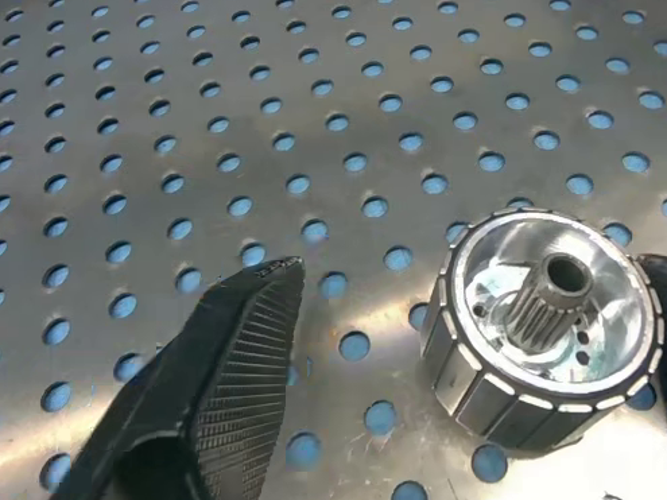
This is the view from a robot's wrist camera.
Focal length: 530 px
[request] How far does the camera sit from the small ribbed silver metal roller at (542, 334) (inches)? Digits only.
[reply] 3.4
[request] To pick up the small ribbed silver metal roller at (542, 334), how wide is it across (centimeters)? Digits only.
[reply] 3.5
